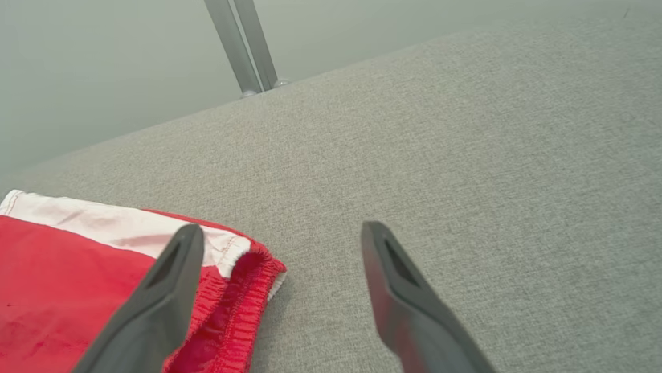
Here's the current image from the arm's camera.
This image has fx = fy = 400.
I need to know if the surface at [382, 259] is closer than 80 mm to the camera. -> Nope
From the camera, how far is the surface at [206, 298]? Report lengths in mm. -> About 194 mm from the camera.
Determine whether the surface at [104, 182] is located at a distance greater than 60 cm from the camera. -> Nope
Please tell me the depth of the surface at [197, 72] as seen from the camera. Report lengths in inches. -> The surface at [197, 72] sits about 28.0 in away.
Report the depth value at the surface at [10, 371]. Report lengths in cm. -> Roughly 19.5 cm.
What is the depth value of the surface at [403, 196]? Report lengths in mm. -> Approximately 274 mm.
